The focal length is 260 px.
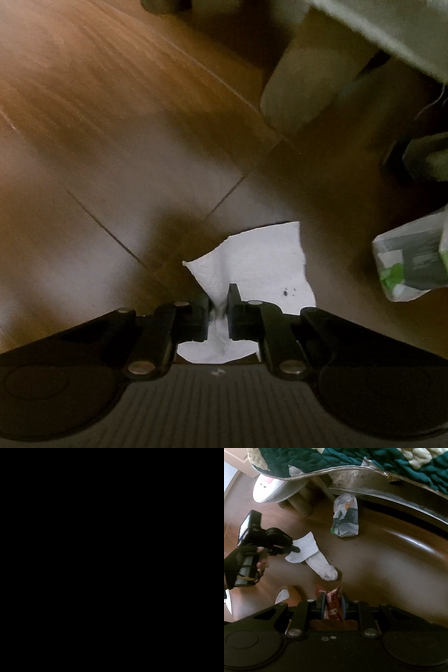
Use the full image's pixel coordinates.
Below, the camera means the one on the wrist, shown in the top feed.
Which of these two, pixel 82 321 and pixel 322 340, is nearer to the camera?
pixel 322 340

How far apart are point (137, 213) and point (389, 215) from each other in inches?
8.96

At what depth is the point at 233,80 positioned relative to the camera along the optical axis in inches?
7.35

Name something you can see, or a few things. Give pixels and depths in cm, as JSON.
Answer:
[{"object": "pale furniture leg", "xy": [302, 92], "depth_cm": 15.0}, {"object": "white paper napkin", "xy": [255, 262], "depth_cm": 17.4}]

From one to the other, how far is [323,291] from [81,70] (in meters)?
0.280

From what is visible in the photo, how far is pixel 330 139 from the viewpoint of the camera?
0.665 feet

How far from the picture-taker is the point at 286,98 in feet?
0.527

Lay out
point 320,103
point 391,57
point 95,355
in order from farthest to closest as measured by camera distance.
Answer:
point 391,57, point 320,103, point 95,355

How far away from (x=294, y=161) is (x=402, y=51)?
0.418 feet

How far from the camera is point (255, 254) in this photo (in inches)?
6.94

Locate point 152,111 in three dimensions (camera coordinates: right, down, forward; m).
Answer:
(-0.053, -0.086, 0.177)

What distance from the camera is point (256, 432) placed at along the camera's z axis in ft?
0.128

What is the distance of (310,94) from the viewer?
14.9 cm

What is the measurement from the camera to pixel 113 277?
0.176 metres

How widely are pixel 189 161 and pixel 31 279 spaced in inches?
6.33

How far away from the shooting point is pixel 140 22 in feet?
0.561

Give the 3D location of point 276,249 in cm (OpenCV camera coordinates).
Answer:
(3.8, 1.8, 18.3)

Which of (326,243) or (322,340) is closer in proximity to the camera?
(322,340)
